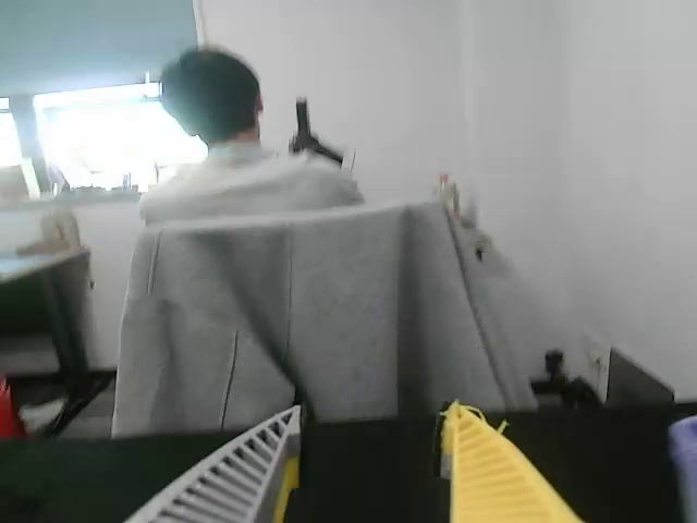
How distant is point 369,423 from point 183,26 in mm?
2041

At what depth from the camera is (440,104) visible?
195.0 centimetres

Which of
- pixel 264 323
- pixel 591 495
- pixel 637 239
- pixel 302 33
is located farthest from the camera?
pixel 302 33

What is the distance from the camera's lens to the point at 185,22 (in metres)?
2.074

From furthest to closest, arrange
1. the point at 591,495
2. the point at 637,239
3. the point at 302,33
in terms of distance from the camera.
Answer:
the point at 302,33, the point at 637,239, the point at 591,495

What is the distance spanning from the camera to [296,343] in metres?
0.694

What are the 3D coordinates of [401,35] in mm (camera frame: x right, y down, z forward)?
(246, -846, 1905)

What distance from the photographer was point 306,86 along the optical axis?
6.540 feet

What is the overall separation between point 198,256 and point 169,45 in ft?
5.845

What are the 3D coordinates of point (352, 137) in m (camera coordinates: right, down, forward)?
(0.062, -0.483, 2.020)

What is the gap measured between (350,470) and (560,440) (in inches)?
7.93

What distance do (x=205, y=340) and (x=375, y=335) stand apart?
9.25 inches

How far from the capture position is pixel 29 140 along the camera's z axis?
2.248 metres

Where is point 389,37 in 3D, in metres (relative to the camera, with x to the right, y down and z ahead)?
(0.201, -0.842, 1.913)

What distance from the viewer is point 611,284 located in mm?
1533

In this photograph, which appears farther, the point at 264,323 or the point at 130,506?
the point at 264,323

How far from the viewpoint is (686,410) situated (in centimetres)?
49.4

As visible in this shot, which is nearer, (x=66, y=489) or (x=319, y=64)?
(x=66, y=489)

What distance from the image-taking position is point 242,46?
1991 millimetres

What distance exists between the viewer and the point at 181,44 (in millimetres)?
2089

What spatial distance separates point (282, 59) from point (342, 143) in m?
0.404

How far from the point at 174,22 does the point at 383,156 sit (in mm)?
1040
